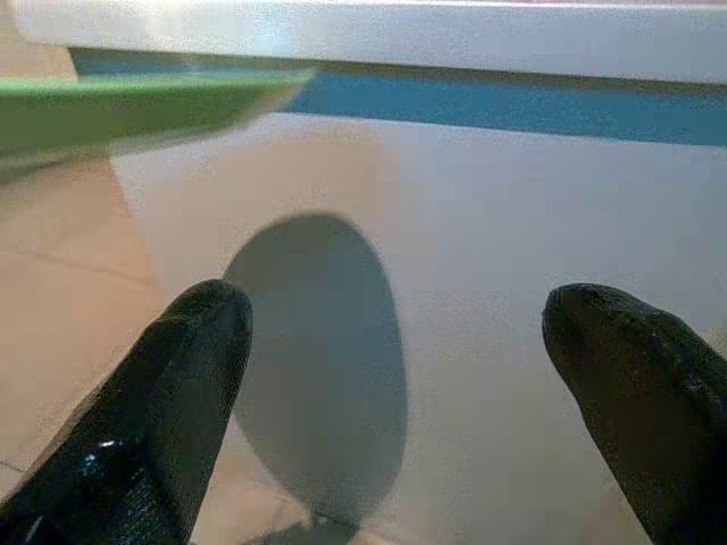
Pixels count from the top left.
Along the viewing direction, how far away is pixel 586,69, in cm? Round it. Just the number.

26

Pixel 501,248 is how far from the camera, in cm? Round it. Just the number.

36

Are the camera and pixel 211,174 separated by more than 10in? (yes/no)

Yes

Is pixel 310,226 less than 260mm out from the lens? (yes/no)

No

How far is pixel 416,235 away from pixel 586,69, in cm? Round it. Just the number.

17

